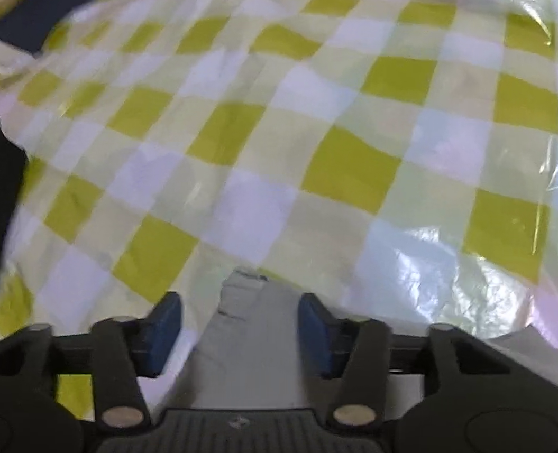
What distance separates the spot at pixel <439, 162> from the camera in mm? 258 millimetres
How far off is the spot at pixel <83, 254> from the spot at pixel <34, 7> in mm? 577 millimetres
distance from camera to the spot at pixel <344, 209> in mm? 244 millimetres
